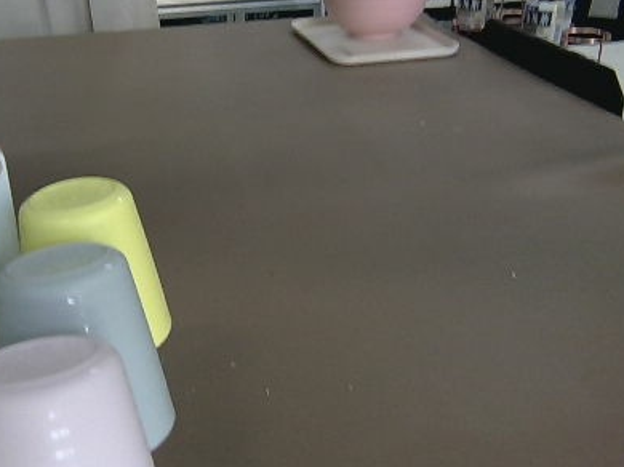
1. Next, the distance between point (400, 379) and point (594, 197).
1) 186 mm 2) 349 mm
2
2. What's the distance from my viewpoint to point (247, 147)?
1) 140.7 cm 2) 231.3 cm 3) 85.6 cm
3
